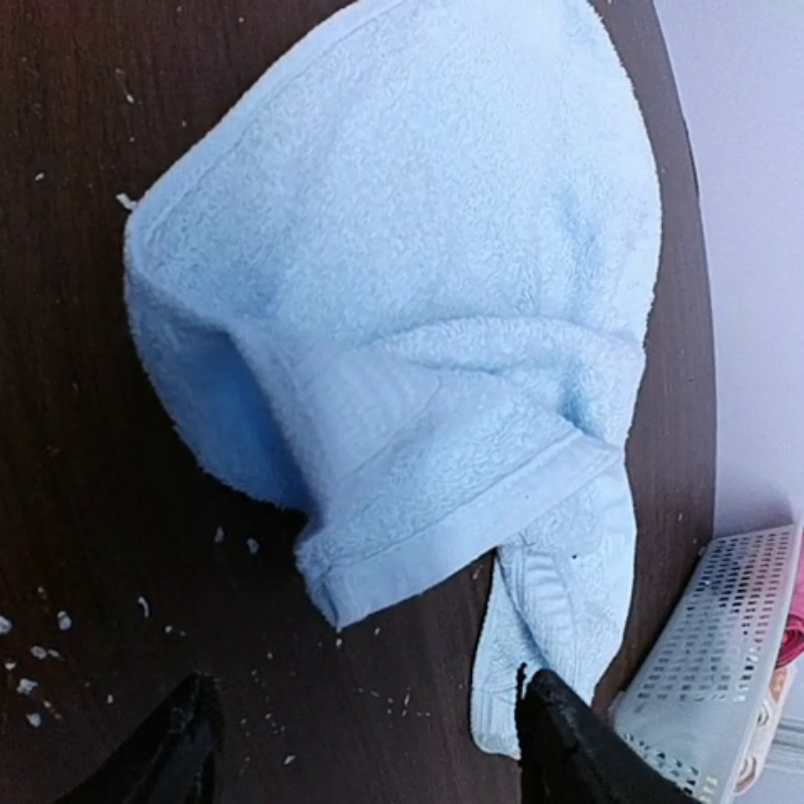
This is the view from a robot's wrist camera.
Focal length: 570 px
from the camera's view, the light blue towel at (394, 268) is, relative to the basket at (687, 711), on the left.
Toward the light blue towel at (394, 268), the basket at (687, 711) must move in the image in this vertical direction: up.
toward the light blue towel at (394, 268), the camera-relative depth direction for the basket at (687, 711): closer
